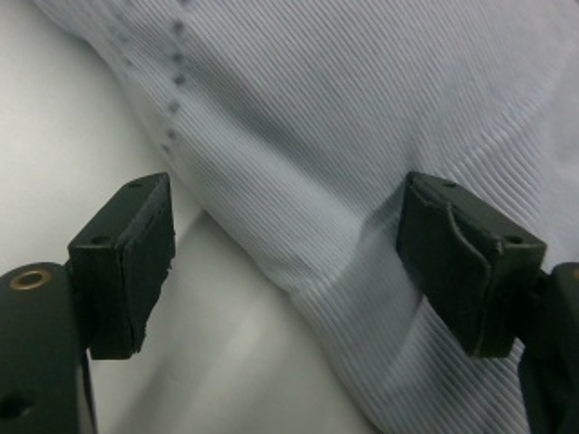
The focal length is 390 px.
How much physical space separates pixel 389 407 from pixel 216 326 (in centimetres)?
5.3

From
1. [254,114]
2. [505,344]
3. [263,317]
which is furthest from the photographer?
[263,317]

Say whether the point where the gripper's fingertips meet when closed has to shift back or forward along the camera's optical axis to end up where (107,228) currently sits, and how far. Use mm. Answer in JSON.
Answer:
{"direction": "back", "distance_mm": 40}

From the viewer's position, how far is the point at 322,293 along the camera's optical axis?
98 millimetres

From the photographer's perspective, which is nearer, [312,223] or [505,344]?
[505,344]

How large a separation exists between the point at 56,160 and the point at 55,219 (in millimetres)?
21

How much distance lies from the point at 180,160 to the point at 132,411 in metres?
0.071

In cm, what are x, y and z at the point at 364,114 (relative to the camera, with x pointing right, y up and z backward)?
(2.0, 2.7, -10.5)

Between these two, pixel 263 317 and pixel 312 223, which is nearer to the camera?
pixel 312 223

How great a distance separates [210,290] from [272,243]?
34mm

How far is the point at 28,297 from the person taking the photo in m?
0.060

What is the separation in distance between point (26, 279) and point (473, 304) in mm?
84

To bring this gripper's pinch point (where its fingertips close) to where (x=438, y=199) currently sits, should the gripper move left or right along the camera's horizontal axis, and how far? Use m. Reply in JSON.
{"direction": "right", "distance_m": 0.032}

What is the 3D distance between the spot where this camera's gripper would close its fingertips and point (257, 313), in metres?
0.029

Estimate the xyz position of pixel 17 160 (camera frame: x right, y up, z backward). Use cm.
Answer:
(-8.8, 1.8, -11.9)

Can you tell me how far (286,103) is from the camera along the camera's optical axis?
10.1cm

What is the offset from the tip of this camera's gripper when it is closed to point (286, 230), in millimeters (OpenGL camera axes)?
(-3, 3, 13)

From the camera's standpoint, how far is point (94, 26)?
0.118 meters

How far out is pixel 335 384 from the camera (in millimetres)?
121

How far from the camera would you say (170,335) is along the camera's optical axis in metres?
0.115

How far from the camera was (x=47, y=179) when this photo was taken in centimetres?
11.9

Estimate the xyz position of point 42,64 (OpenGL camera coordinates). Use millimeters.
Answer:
(-88, 55, -132)

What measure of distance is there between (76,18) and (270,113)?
0.079 m

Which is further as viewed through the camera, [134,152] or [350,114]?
[134,152]

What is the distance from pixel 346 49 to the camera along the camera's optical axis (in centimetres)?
10.2

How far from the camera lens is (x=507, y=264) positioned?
0.074 metres

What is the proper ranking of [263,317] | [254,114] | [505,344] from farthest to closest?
[263,317] > [254,114] > [505,344]
